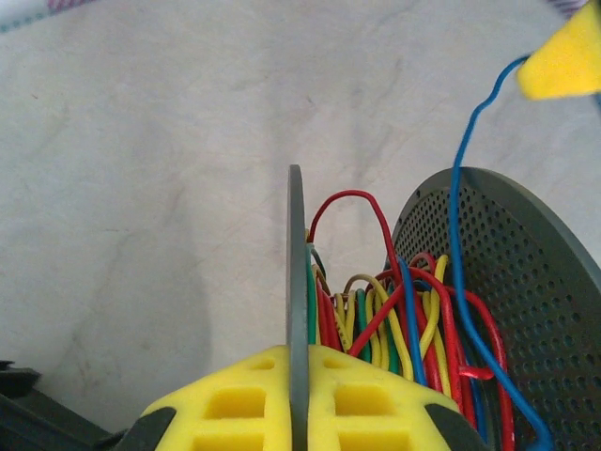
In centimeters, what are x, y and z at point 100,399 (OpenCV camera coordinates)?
(-13.9, 12.4, 26.1)

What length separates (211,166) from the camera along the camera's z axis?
340 millimetres

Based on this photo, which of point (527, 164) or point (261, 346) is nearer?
point (261, 346)

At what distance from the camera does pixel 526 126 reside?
39.8 centimetres

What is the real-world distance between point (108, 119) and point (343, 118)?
0.749 ft

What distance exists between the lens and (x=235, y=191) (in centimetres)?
33.3

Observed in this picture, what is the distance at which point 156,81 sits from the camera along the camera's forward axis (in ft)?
1.213

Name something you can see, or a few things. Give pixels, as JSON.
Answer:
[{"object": "blue cable", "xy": [455, 207]}]

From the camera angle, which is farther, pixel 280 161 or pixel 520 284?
pixel 280 161

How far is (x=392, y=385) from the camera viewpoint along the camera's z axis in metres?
0.070

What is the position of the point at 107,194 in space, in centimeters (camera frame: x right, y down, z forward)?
(-16.3, -2.8, 31.9)

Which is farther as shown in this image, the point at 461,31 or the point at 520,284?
the point at 461,31

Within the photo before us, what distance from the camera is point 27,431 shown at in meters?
0.185

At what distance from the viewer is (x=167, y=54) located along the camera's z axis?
38.4 centimetres

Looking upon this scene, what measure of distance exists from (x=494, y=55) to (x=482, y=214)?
15.94 inches

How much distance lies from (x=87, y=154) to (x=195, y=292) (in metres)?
0.164

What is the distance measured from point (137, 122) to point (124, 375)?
0.738ft

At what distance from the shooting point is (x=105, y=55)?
0.376 m
